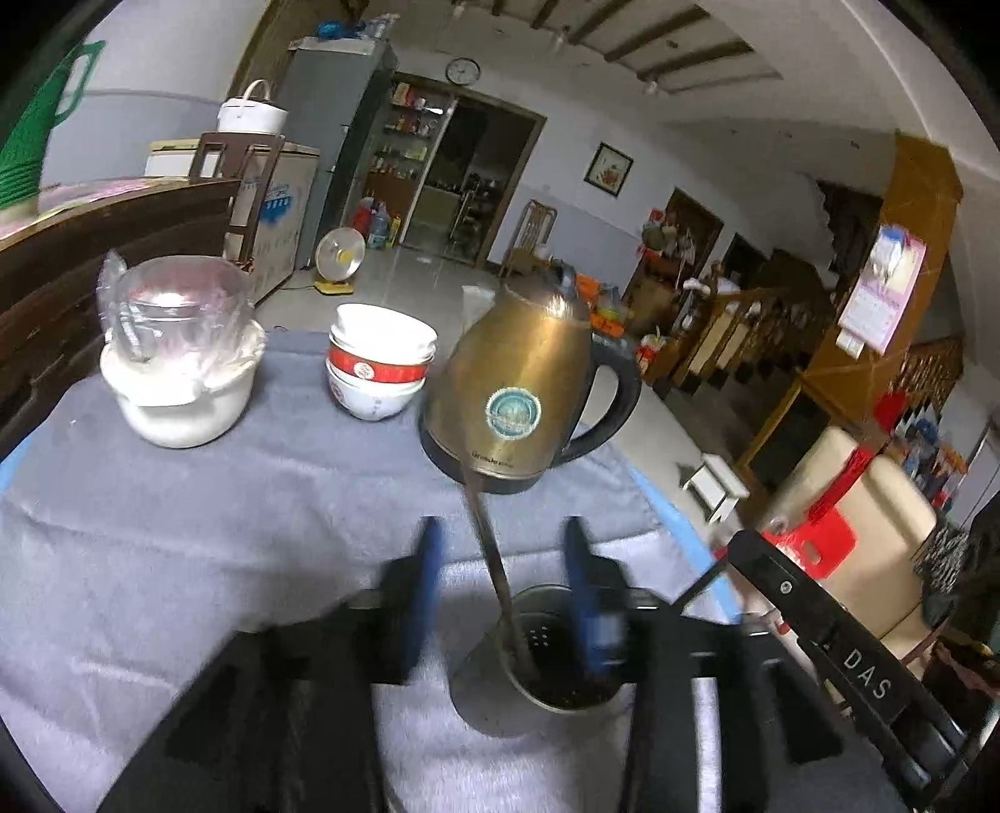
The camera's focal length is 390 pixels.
Q1. Relative to the cup, is the brass kettle up or down in the image?
A. up B. down
A1. A.

Q2. Is the brass kettle narrow enough to fit between fingers that open to 0.5 m?
A. Yes B. No
A2. A.

Q3. In comparison to the brass kettle, how is the cup placed relative to the camera: closer or farther?
A. farther B. closer
A3. B.

